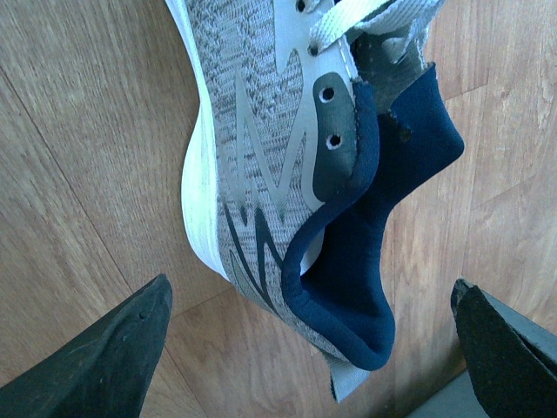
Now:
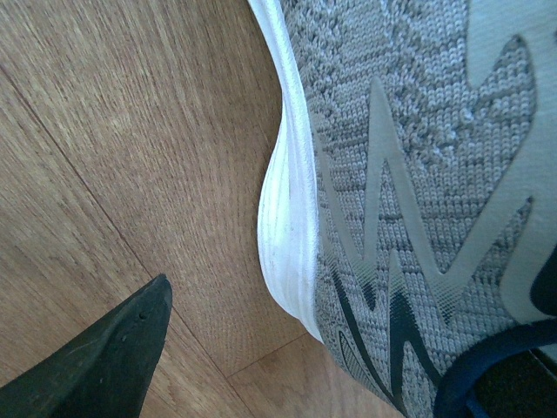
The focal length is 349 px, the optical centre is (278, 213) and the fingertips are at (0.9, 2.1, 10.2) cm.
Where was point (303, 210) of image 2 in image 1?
[207, 165]
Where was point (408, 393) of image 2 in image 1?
[268, 282]
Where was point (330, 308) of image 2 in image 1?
[224, 234]
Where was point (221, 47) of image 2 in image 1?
[156, 51]
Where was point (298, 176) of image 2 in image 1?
[205, 140]
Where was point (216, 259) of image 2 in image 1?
[147, 215]
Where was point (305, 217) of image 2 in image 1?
[208, 170]
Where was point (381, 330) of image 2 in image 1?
[251, 239]
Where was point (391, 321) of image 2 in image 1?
[256, 230]
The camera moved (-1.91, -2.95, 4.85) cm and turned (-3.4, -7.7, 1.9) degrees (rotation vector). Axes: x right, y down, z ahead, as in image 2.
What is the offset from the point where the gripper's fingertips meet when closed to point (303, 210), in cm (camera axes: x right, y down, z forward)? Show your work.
Same point in image 1: (207, 165)
Lens distortion: small
Without the rotation = (207, 165) rotated by (3.4, 7.7, -1.9) degrees = (253, 146)
Shift in y = 146 − 210 = -64 px
Pixels from centre = 146 − 213 = -67 px
Depth = (focal length × move down − pixels from centre × move ahead) / shift = (349 × (-2.95) − (-67) × 4.85) / (-64) = (-1029.55 − (-324.95)) / (-64) = -704.6 / (-64) = 11.0 cm
Right of the camera = (x − centre x) × depth / focal length = (303 − 278) × 11.0 / 349 = 0.8 cm
Down from the camera = (y − centre y) × depth / focal length = (210 − 213) × 11.0 / 349 = -0.1 cm
Offset = (right, down, depth) − fingertips = (0.8, -0.1, 11.0) − (0.9, 2.1, 10.2) = (-0.1, -2.2, 0.8) cm
Between the fingers? no
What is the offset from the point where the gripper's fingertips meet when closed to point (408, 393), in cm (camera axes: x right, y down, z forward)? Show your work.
Same point in image 1: (268, 282)
Lens distortion: small
Without the rotation = (268, 282) rotated by (3.4, 7.7, -1.9) degrees = (317, 261)
Shift in y = 261 − 393 = -132 px
Pixels from centre = 261 − 213 = 48 px
Depth = (focal length × move down − pixels from centre × move ahead) / shift = (349 × (-2.95) − 48 × 4.85) / (-132) = (-1029.55 − 232.8) / (-132) = -1262.35 / (-132) = 9.6 cm
Right of the camera = (x − centre x) × depth / focal length = (408 − 278) × 9.6 / 349 = 3.6 cm
Down from the camera = (y − centre y) × depth / focal length = (393 − 213) × 9.6 / 349 = 5.0 cm
Offset = (right, down, depth) − fingertips = (3.6, 5.0, 9.6) − (0.9, 2.1, 10.2) = (2.7, 2.9, -0.6) cm
Between the fingers? no
